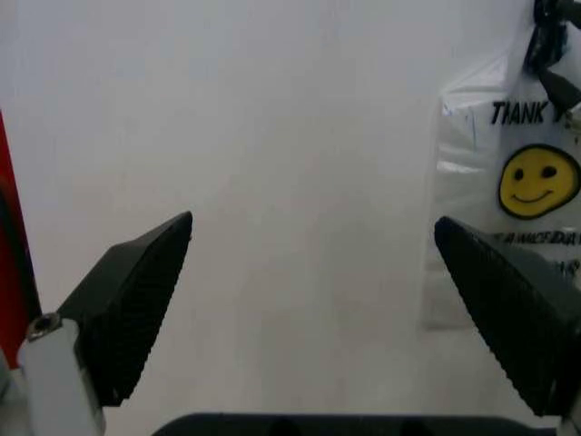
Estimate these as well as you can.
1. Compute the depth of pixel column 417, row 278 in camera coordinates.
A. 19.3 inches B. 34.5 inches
A
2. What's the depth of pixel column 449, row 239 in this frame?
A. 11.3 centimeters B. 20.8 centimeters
A
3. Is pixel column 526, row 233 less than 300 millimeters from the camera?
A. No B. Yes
A
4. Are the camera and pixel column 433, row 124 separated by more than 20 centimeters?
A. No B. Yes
B
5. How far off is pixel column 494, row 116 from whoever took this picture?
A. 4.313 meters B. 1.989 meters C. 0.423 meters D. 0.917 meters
C
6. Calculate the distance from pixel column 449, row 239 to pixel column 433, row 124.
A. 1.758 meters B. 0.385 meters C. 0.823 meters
B
